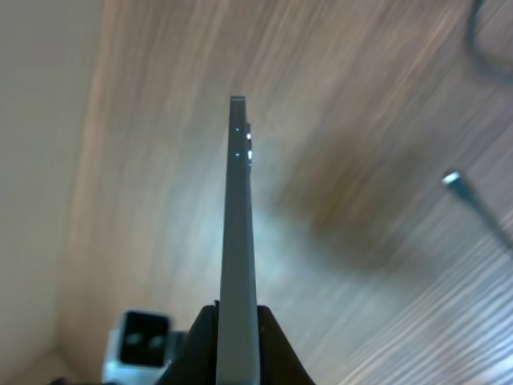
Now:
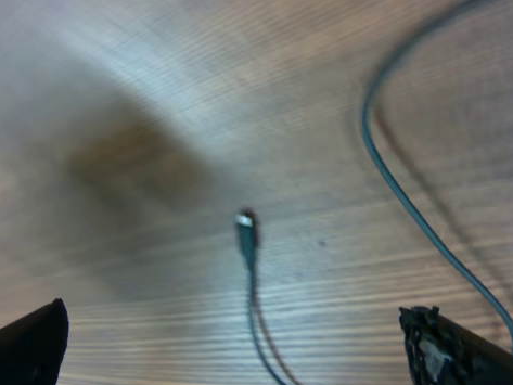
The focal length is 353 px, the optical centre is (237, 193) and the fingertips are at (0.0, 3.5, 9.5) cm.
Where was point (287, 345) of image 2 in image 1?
out of view
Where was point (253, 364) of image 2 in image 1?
out of view
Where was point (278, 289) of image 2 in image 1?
out of view
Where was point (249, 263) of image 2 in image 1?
[476, 207]
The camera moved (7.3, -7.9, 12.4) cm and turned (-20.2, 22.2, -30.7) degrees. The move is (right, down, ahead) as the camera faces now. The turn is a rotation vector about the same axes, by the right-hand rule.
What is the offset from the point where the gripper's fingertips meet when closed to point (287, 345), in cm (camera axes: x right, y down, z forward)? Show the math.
In image 1: out of view, so can't triangulate
Estimated depth ≈ 26.4 cm
Right of the camera = (x - centre x) · depth / focal length = (287 - 237) · 26.4 / 353 = 3.7 cm
Down from the camera = (y - centre y) · depth / focal length = (345 - 193) · 26.4 / 353 = 11.4 cm
From the fingertips = (right, down, depth) - fingertips = (3.7, 11.4, 26.4) - (0.0, 3.5, 9.5) = (3.7, 7.9, 16.9) cm
Between the fingers? no
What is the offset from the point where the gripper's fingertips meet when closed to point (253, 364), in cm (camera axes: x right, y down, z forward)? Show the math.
In image 1: out of view, so can't triangulate
Estimated depth ≈ 28.6 cm
Right of the camera = (x - centre x) · depth / focal length = (253 - 237) · 28.6 / 353 = 1.3 cm
Down from the camera = (y - centre y) · depth / focal length = (364 - 193) · 28.6 / 353 = 13.9 cm
From the fingertips = (right, down, depth) - fingertips = (1.3, 13.9, 28.6) - (0.0, 3.5, 9.5) = (1.3, 10.4, 19.1) cm
Between the fingers? no
